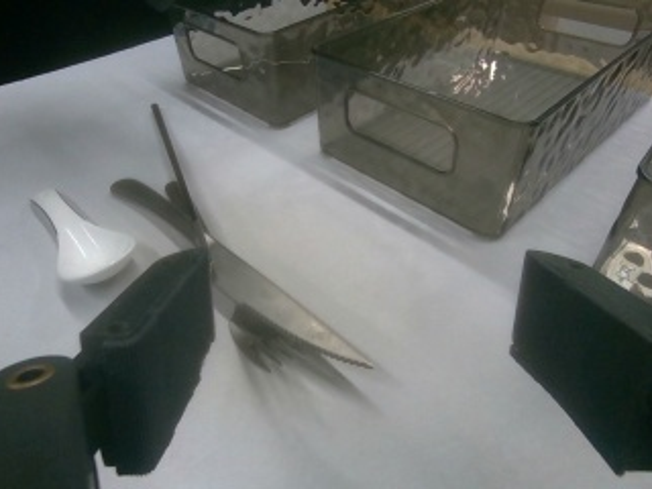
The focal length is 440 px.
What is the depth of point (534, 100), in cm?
37.8
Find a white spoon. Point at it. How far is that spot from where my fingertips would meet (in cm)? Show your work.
Where the fingertips would meet: at (358, 270), depth ≈ 11.2 cm
White spoon: at (94, 249), depth ≈ 25.5 cm
Forward = object depth − fingertip depth = 25.5 − 11.2 = 14.3 cm
Right of the fingertips ≈ -14.1 cm
Down from the fingertips ≈ -0.4 cm
Straight-line distance = √(forward² + right² + down²) = √(14.3² + (-14.1)² + (-0.4)²) = 20.1 cm
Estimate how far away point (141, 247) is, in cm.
27.0
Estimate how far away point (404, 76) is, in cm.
36.8
